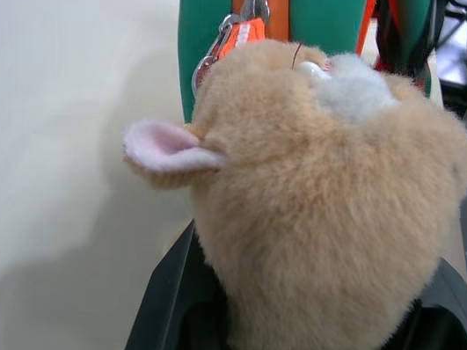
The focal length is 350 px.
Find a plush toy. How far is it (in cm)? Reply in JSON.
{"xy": [327, 175], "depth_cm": 5.6}
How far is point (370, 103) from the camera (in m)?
0.06
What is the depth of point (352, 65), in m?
0.08
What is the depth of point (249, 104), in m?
0.06
